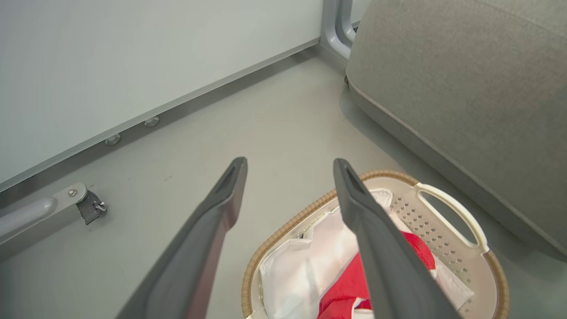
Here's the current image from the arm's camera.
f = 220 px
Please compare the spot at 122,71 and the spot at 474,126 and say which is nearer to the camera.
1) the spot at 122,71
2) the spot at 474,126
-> 2)
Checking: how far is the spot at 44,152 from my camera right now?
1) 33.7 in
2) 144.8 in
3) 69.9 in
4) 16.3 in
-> 4)
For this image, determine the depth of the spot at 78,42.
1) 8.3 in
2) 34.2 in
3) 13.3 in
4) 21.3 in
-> 3)
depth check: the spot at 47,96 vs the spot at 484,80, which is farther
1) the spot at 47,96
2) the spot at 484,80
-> 1)
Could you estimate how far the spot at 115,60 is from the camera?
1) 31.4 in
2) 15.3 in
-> 2)
